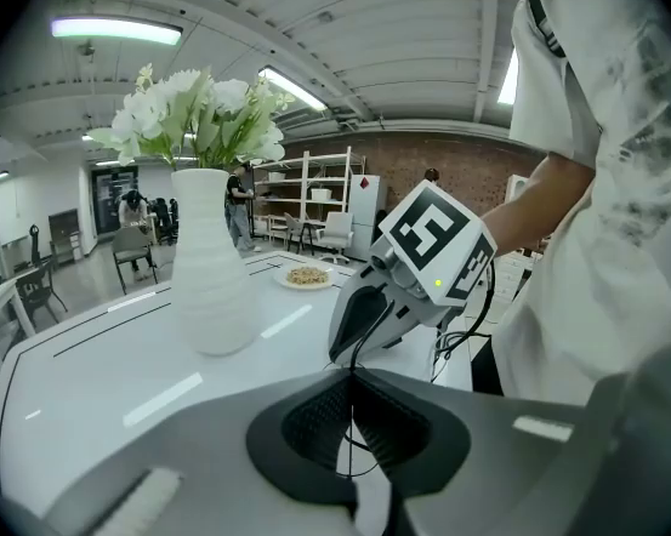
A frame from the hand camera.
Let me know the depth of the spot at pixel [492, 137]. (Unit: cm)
208
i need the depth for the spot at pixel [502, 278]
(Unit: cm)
215
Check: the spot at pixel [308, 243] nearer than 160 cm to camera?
No
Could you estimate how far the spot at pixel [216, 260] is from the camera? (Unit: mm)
167
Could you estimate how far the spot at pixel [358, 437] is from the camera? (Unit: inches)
5
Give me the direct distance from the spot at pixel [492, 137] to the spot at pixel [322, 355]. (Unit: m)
3.97
